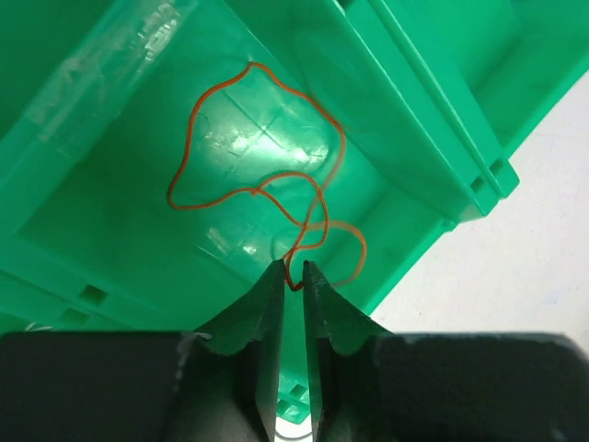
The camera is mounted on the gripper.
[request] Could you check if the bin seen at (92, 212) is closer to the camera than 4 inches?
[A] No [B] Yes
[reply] A
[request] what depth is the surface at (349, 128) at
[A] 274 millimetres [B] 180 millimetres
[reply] B
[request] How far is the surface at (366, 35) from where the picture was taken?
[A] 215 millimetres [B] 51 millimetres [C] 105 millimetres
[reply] C
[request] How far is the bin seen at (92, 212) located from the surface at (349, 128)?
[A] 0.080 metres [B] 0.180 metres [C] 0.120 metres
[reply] C
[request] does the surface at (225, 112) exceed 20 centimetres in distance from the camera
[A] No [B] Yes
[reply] A
